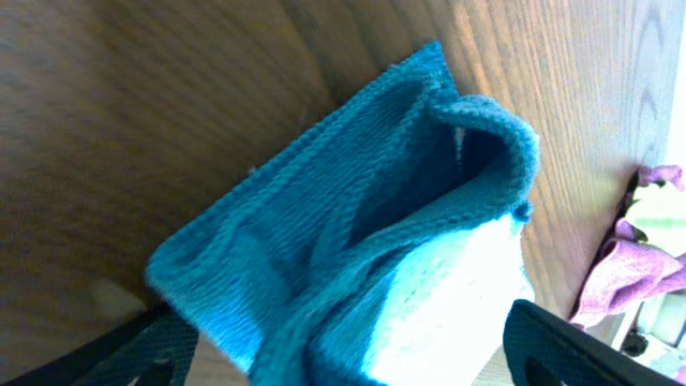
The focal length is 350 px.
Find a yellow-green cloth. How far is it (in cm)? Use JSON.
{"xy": [656, 213], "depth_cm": 42.5}
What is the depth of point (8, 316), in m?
0.07
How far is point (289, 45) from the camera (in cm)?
9.2
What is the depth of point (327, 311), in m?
0.10
